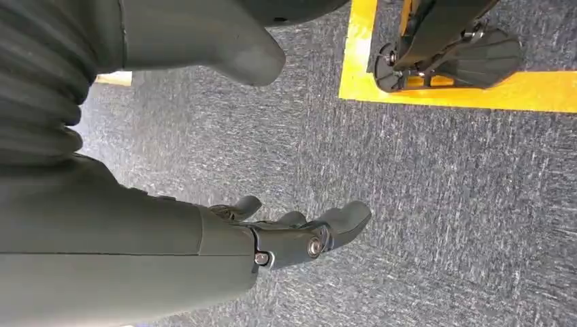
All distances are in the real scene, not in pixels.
The straight-line distance between pixel [439, 235] and pixel [220, 182] is 710 millimetres.
Looking through the camera, pixel [200, 165] is about 1114 millimetres away.
The camera's distance to pixel [480, 137] comes out to 555 millimetres.
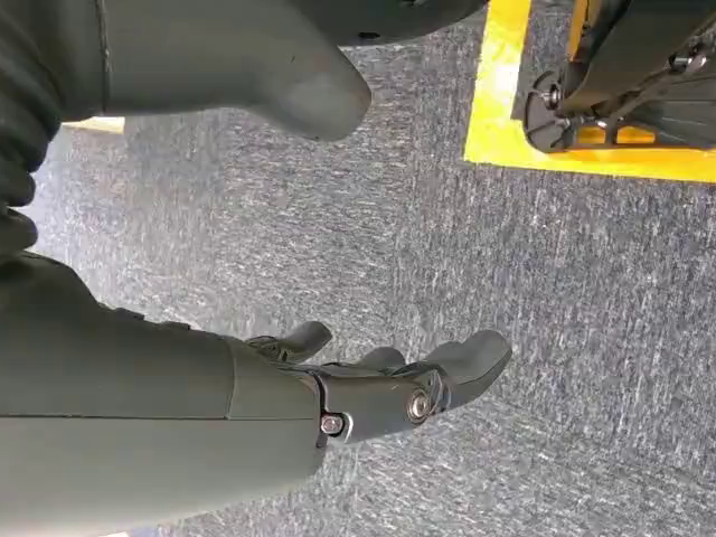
The straight-line distance between pixel [356, 265] and pixel [379, 242] is 67 millimetres.
Looking through the camera, pixel [356, 265] is about 881 millimetres away.
The camera's distance to pixel [655, 375] comes out to 566 millimetres.
